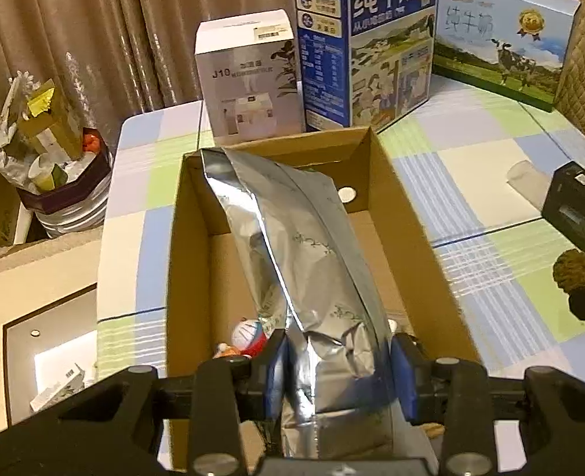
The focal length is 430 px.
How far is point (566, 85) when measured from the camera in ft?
2.69

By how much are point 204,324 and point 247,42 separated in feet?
1.18

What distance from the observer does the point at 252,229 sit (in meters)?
0.15

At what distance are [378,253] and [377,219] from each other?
0.04 metres

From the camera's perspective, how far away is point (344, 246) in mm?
153

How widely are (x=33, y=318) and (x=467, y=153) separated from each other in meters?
0.81

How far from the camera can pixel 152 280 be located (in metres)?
0.51

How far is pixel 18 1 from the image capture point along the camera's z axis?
3.890 ft

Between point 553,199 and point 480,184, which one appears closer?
point 553,199

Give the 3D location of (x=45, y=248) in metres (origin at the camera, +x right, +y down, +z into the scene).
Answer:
(-0.623, 0.027, 0.961)

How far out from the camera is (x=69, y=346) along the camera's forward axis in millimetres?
753

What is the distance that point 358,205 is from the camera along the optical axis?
1.769 ft

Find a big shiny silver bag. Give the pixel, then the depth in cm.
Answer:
(297, 269), 13.9 cm

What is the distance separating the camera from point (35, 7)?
123.8 centimetres

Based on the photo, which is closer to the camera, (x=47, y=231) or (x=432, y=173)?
(x=432, y=173)

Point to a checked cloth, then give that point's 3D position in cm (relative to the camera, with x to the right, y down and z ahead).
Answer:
(477, 159), at (27.8, -12.0, 60.6)

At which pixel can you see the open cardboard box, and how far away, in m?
(420, 243), 0.359 m

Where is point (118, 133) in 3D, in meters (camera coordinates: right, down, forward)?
(-0.733, -0.429, 1.669)

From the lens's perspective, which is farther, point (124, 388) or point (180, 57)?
point (180, 57)

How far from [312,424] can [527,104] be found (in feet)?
2.56
